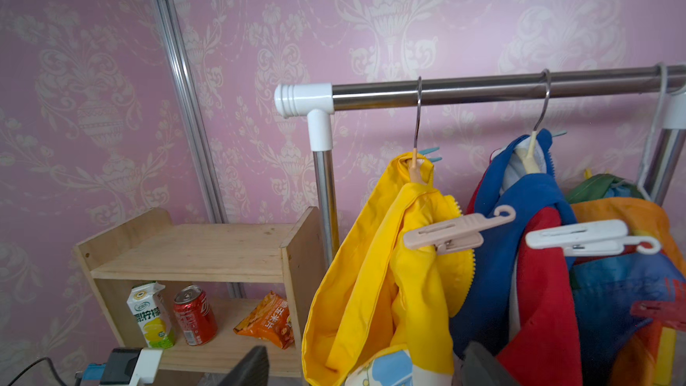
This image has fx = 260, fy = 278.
**Question:** If the beige-pink clothespin at (454, 233) is dragged toward the white clothespin at (584, 238), which side of the beige-pink clothespin at (454, 233) leads, right or left?
**Answer:** right

**Question:** If I tell the robot to shift its gripper rightward in the camera frame, will that help it reach the white clothespin at (584, 238)?
**Answer:** yes

**Question:** Which thirds line would the beige-pink clothespin at (454, 233) have to cross the centre of the frame to reach: left or right?
**Answer:** left

